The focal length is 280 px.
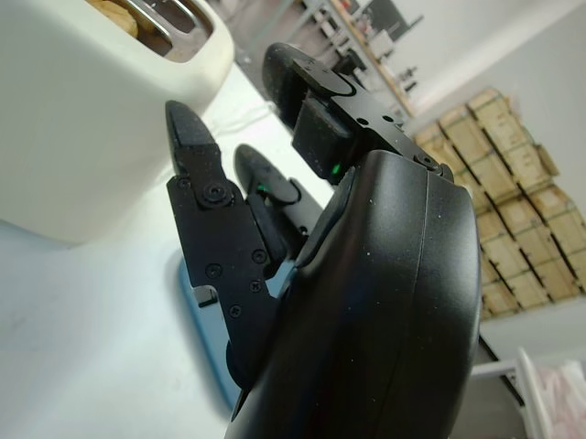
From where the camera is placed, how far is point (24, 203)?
158 mm

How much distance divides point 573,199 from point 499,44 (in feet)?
4.740

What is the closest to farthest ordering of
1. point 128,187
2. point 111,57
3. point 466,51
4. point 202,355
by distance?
1. point 111,57
2. point 128,187
3. point 202,355
4. point 466,51

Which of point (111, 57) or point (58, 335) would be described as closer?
point (111, 57)

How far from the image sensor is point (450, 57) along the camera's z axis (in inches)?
95.91

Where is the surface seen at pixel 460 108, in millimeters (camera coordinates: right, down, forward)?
(1505, -928, 2364)

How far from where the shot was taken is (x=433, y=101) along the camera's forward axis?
8.543ft

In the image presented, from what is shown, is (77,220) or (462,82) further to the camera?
(462,82)

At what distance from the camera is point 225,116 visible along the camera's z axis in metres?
0.418

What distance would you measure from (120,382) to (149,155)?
0.486 ft

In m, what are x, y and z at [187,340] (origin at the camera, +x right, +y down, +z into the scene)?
(-0.077, 0.099, 0.218)

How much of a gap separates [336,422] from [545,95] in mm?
3143

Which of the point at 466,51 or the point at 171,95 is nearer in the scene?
the point at 171,95

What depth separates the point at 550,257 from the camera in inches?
95.72

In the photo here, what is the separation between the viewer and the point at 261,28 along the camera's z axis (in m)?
2.467

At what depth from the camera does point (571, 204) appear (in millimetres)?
2204

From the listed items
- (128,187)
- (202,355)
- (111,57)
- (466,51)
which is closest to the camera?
(111,57)

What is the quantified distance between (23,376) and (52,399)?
0.067ft

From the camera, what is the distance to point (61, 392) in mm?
156

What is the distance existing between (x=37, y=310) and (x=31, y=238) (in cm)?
4.8

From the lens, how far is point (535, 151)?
2201 millimetres

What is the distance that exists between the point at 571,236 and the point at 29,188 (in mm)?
3343

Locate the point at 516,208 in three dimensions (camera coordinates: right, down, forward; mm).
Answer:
(2071, -72, 2447)
